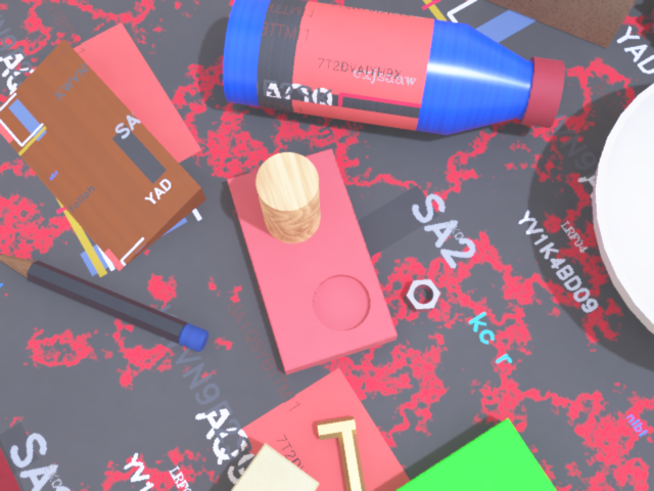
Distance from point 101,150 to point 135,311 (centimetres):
8
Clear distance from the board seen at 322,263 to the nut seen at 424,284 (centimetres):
1
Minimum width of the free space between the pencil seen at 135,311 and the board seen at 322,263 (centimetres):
3
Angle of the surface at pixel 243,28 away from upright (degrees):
80
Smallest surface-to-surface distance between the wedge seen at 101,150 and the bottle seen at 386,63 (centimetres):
4
